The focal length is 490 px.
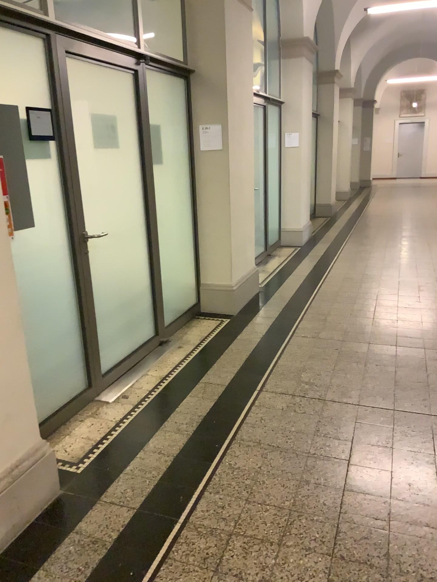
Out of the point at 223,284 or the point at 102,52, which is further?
the point at 223,284

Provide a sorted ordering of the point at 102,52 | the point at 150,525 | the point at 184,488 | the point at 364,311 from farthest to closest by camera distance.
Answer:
1. the point at 364,311
2. the point at 102,52
3. the point at 184,488
4. the point at 150,525

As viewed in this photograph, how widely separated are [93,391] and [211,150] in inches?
92.2

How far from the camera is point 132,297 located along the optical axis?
11.8ft

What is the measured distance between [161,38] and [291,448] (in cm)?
360

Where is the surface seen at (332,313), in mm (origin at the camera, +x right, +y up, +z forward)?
(1067, -271, 4512)

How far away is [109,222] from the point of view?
10.6 ft

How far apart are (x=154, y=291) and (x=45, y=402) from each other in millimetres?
1407

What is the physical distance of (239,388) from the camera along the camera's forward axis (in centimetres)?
319

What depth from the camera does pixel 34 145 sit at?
2520mm

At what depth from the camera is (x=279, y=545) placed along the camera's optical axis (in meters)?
1.91

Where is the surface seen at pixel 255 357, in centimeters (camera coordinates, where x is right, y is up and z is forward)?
(28, -55, 366)

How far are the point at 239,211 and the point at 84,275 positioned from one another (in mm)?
2009

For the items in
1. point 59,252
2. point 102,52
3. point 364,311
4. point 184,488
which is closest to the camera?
point 184,488

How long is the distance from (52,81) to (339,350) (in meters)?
2.66

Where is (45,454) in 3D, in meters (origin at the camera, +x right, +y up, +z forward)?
(-0.78, -0.77, 2.20)

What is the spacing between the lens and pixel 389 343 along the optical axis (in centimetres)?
382

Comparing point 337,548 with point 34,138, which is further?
point 34,138

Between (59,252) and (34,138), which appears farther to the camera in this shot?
(59,252)

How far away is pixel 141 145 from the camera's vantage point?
354cm

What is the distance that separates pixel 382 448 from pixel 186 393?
4.09 ft

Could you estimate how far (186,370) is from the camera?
3496 mm

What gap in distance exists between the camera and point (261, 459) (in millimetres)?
2445
